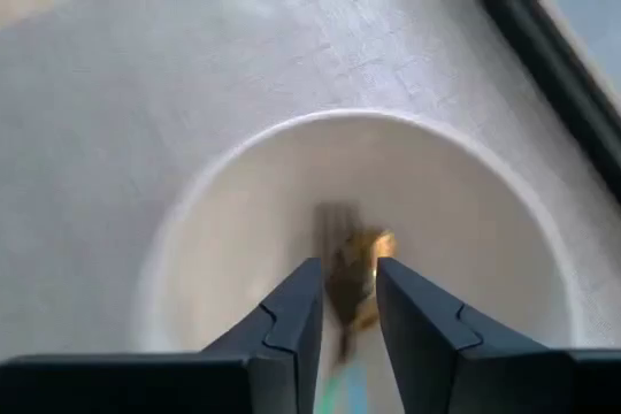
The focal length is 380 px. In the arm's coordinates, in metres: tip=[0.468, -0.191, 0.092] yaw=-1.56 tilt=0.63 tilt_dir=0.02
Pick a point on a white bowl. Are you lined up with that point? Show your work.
White bowl: pixel (231, 230)
Where the gripper would land if lowered vertically: (339, 288)
Gap right in the picture ≈ -0.045 m
Gap up in the picture ≈ 0.020 m
Picture right, in the arm's axes = (cos(yaw), sin(yaw)) = (cos(-1.56), sin(-1.56)) = (0.011, -1.000)
Picture up, in the arm's axes = (-sin(yaw), cos(yaw)) = (1.000, 0.011)
Move = gap right · picture right + gap up · picture up = -0.045 · (0.011, -1.000) + 0.020 · (1.000, 0.011) = (0.020, 0.045) m
Target = tip + move = (0.468, -0.191) + (0.020, 0.045) = (0.488, -0.146) m
Distance to move = √(0.020² + 0.045²) = 0.049 m
Lined up (within 0.02 m)? 0.049 ≥ 0.02, so no
